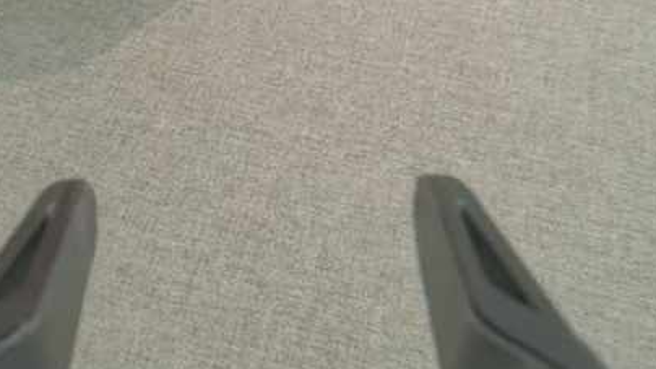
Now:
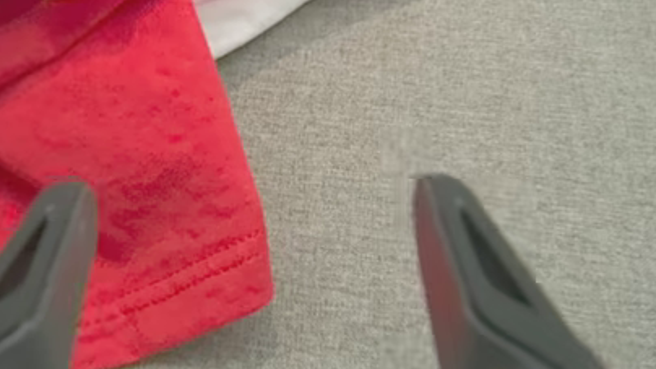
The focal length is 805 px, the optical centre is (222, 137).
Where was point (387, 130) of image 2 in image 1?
[595, 173]
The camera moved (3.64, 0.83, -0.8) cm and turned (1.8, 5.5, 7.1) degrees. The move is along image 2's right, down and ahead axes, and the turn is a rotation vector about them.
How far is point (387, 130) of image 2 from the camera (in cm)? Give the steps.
Match in image 1: (595, 173)
Lens distortion: small
Without the rotation = (595, 173) rotated by (-1.8, -5.5, -7.1) degrees = (508, 156)
Disparity in x = 508 − 387 = 121 px
Pixels from centre = 508 − 222 = 286 px
Depth = (focal length × move right − pixels from centre × move ahead) / disparity = (805 × 3.64 − 286 × (-0.8)) / 121 = (2930.2 − (-228.8)) / 121 = 3159 / 121 = 26.1 cm
